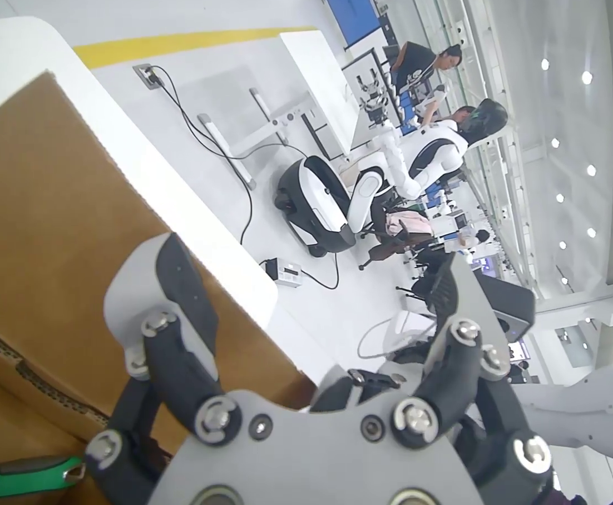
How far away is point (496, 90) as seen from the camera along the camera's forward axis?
4.94m

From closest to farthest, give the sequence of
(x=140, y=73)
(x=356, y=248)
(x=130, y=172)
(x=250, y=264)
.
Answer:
(x=130, y=172)
(x=250, y=264)
(x=140, y=73)
(x=356, y=248)

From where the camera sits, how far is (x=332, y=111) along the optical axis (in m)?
1.31

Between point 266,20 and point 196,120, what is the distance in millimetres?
2097

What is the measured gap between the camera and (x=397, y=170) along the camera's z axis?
4.425ft

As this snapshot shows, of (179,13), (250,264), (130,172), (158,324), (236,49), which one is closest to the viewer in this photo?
(158,324)

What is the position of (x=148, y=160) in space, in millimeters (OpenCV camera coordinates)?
(-250, -146, 414)

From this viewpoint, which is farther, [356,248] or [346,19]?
[346,19]

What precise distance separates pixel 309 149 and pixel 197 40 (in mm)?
1280

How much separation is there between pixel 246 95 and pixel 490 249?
17.784 ft

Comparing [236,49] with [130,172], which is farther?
[236,49]

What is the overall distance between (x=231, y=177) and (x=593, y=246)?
6808 mm

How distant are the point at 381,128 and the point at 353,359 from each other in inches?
69.57

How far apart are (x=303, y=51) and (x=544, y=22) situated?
20.064 feet

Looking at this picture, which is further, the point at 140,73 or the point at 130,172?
the point at 140,73

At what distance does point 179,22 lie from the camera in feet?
5.22

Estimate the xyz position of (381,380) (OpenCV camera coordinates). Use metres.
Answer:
(0.054, 0.093, 0.192)

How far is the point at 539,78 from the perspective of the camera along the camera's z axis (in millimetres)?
4598

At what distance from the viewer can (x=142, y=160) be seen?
40.6 cm

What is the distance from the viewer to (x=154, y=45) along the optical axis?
137.9 centimetres

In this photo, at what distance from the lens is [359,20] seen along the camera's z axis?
4779 millimetres

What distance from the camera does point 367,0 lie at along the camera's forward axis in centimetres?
453.3

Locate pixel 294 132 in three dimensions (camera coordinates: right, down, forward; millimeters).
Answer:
(-112, -1139, 2461)
